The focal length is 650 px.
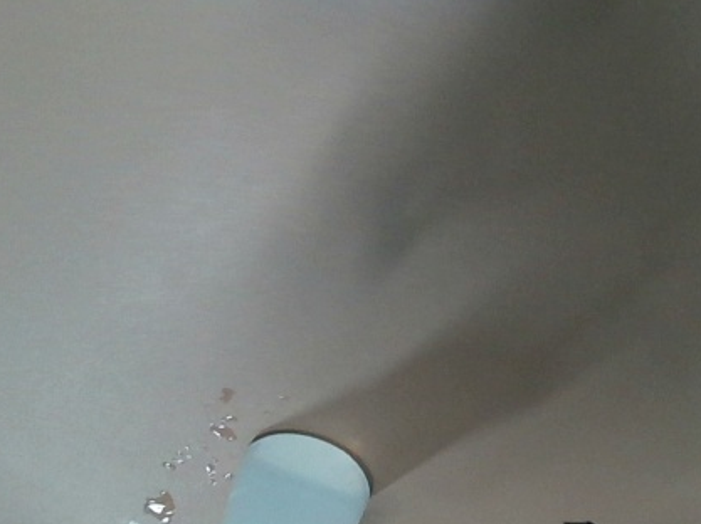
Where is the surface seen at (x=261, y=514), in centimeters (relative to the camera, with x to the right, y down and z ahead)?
(-3.9, 11.2, 28.6)

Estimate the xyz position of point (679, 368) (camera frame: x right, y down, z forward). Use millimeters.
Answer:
(133, 43, 248)

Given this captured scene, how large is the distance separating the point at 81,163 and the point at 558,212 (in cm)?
18.3

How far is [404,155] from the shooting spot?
22.6 centimetres

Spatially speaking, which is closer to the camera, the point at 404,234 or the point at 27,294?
the point at 404,234

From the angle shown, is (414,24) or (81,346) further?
(81,346)

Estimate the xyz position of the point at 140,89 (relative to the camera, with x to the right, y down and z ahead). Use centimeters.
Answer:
(-7.3, -6.0, 23.9)

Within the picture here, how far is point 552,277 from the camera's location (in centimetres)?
23.9

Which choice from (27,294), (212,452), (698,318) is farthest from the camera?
(212,452)

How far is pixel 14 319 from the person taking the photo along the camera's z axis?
1.099ft

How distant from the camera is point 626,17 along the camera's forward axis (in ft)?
0.598

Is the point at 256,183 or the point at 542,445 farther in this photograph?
the point at 542,445

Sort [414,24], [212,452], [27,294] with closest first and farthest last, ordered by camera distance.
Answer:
1. [414,24]
2. [27,294]
3. [212,452]

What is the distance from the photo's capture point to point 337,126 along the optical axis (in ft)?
0.744

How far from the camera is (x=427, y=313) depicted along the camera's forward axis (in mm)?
265

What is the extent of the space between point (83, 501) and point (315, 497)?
0.208m

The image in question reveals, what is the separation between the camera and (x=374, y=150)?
22.9cm

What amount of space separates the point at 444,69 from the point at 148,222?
0.452 feet

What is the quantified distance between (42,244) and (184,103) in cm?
10.8

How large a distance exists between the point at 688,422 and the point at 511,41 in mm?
179

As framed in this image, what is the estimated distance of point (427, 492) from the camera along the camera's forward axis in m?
0.336

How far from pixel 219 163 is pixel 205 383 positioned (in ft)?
0.414

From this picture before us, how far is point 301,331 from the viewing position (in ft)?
0.947
